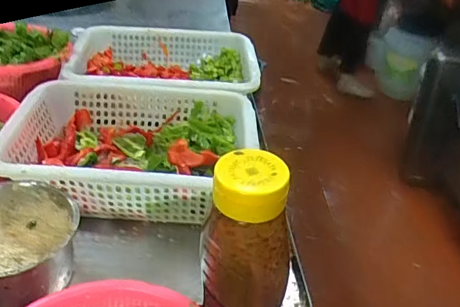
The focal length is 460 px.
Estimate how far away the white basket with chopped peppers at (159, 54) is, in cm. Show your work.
Edge pixels: (72, 50), (258, 65)
Physical size ≈ 31.0 cm
Size in pixels = √((258 − 72)² + (65 − 50)²) = 187 px
Depth = focal length × physical size ÷ size in pixels = 460 × 31.0 ÷ 187 = 76.3 cm
